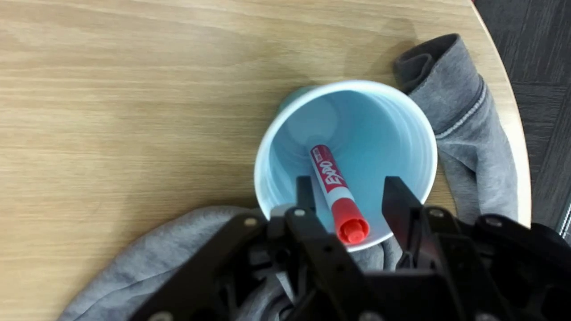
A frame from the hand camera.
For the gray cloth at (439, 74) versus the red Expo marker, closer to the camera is the red Expo marker.
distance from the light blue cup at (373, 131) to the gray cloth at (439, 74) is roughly 6.4 centimetres
